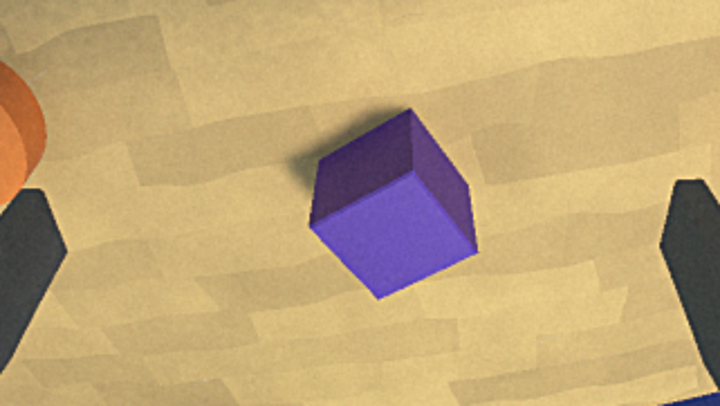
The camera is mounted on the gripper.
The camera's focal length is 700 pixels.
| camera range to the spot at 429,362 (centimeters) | 32.0 |
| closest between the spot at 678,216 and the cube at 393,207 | spot at 678,216 |
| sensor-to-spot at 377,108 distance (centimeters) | 23.9 |
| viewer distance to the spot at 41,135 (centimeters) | 24.7 |
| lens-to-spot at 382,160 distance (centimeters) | 22.3 |
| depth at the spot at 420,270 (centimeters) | 23.0 |
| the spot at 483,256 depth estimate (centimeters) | 27.9 |
